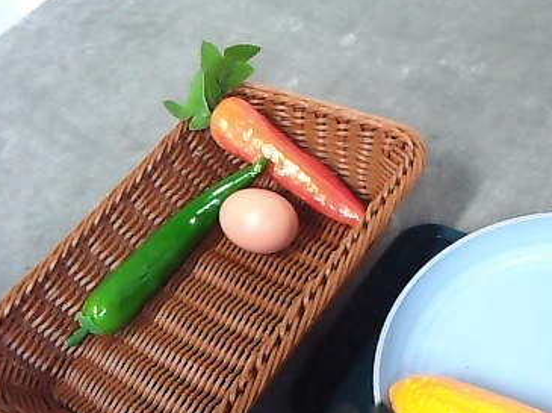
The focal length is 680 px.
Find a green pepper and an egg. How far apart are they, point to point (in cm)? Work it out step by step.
Green pepper: at (159, 260), depth ≈ 47.0 cm
Egg: at (259, 220), depth ≈ 45.8 cm
Difference in the image plane ≈ 7.6 cm
Depth difference = 47.0 − 45.8 = 1.2 cm
Distance = √(difference in the image plane² + depth difference²) = √(7.6² + 1.2²) = 7.7 cm
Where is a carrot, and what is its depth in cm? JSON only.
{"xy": [285, 161], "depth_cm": 48.1}
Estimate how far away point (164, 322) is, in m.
0.470
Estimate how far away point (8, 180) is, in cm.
63.5
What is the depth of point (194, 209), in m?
0.485
